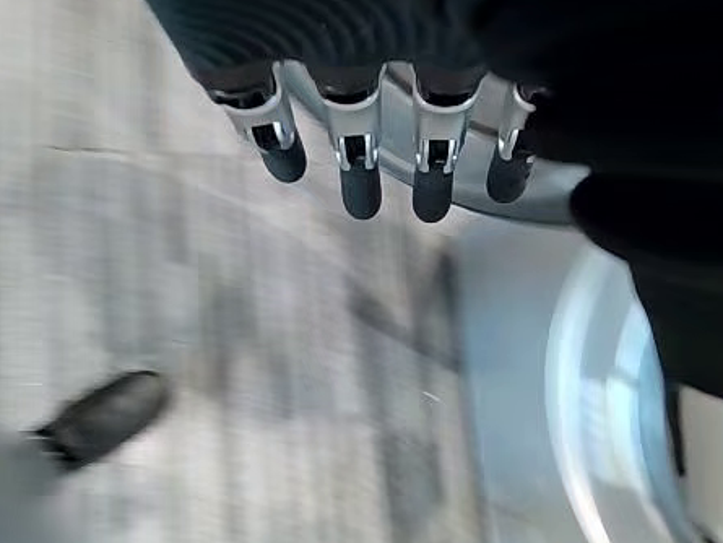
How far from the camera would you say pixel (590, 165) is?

around 2.3 in

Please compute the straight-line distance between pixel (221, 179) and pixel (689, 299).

around 21.3 in

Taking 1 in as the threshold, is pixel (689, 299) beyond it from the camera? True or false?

true

